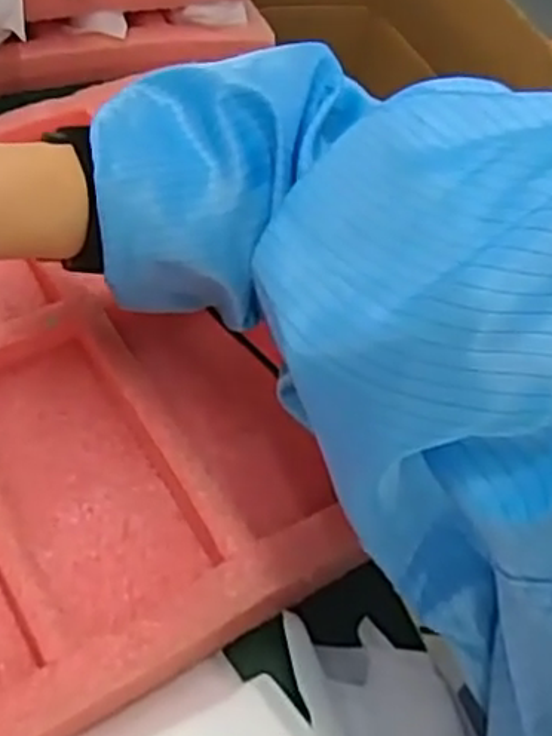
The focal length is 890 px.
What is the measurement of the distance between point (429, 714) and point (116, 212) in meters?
0.23

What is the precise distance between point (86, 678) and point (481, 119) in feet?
0.82

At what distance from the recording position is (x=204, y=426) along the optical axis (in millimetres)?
448

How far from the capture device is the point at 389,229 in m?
0.29

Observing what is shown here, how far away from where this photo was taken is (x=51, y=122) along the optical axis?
0.54m

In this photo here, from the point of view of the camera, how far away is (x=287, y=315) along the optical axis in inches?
11.41

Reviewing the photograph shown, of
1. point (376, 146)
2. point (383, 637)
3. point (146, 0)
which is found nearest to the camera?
point (376, 146)

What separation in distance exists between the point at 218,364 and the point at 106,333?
61mm

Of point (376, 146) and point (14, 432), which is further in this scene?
point (14, 432)

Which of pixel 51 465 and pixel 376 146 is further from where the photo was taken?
pixel 51 465

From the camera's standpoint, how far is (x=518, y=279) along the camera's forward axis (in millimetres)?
222

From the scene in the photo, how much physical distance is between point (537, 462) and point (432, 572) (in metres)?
0.11

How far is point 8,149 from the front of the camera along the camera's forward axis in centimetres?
35.5

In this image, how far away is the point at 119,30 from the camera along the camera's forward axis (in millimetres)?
590

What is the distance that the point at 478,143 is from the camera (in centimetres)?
31.0

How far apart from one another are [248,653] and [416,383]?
187 mm

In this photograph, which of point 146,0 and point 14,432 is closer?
point 14,432

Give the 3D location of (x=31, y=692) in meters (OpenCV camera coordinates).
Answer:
(-0.091, 0.115, 0.349)

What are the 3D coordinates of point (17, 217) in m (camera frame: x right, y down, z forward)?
(-0.105, -0.060, 0.350)

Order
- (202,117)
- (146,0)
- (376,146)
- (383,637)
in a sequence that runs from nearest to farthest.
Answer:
(376,146), (202,117), (383,637), (146,0)

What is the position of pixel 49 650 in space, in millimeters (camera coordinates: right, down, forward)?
(-87, 104, 359)

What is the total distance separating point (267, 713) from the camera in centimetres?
36.0

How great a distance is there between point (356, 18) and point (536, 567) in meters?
1.32
